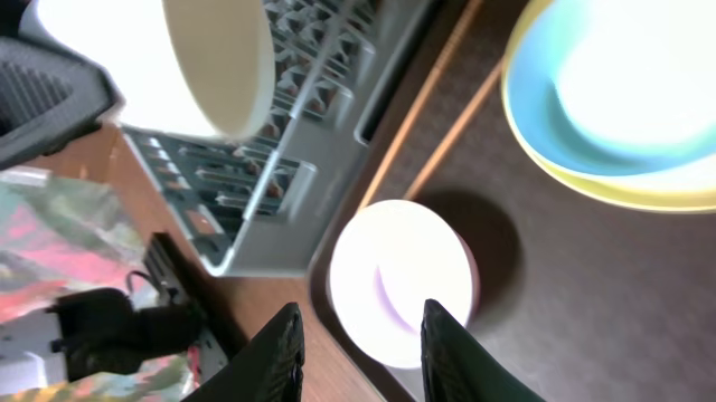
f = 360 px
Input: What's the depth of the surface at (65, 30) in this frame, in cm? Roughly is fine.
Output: 14
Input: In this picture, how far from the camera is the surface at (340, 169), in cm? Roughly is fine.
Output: 34
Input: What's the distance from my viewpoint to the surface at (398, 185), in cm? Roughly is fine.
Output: 33
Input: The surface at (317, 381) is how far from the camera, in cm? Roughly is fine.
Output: 37
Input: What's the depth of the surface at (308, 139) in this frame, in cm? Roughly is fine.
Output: 30
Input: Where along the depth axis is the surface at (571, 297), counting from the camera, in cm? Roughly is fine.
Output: 24
